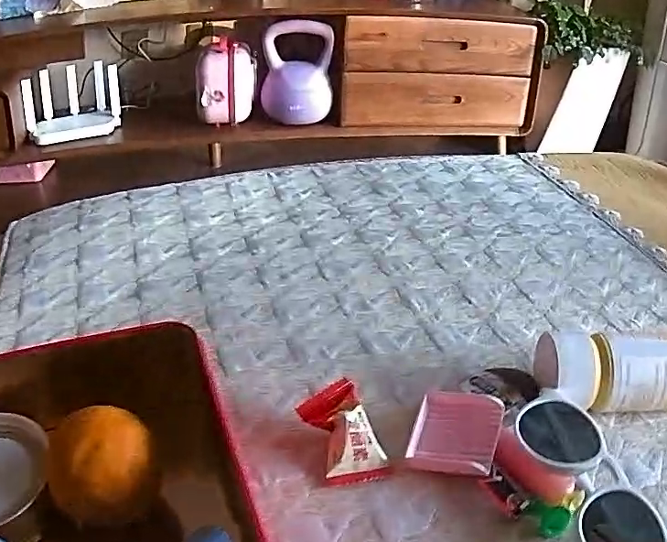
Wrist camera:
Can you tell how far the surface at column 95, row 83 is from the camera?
68.9 inches

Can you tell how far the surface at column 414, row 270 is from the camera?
19.7 inches

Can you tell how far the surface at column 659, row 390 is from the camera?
13.6 inches

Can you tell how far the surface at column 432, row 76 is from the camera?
67.0 inches

